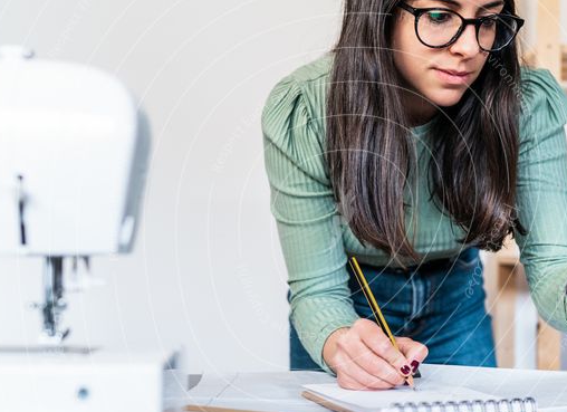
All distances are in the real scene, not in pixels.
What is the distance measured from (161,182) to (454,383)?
815 mm

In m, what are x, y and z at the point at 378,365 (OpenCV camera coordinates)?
(0.08, 0.14, 0.77)

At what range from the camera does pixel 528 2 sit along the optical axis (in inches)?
66.9

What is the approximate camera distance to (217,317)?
4.84ft

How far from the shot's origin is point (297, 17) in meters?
1.58

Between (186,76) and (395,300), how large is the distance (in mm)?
615

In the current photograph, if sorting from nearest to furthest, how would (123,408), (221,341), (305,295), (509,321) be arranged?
(123,408) → (305,295) → (221,341) → (509,321)

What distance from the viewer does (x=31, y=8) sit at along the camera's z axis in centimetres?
140

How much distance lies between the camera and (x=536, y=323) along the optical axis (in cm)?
171

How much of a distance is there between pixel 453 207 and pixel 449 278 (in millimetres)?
145

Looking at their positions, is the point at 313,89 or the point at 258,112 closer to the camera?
the point at 313,89

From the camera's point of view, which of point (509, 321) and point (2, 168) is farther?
point (509, 321)

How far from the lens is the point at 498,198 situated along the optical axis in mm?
993

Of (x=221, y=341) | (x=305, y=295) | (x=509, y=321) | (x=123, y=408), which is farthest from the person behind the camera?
(x=509, y=321)

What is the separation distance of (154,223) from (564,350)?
845 millimetres

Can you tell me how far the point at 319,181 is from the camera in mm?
995

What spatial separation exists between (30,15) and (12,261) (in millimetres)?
383

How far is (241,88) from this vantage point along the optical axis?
1.58 meters

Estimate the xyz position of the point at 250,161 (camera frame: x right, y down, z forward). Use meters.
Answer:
(-0.06, -0.08, 1.61)

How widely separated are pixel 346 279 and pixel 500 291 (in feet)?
2.74

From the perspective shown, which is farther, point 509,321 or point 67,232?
point 509,321

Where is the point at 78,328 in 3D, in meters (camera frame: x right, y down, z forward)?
(-0.29, 0.18, 1.28)

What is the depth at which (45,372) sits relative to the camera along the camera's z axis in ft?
1.82
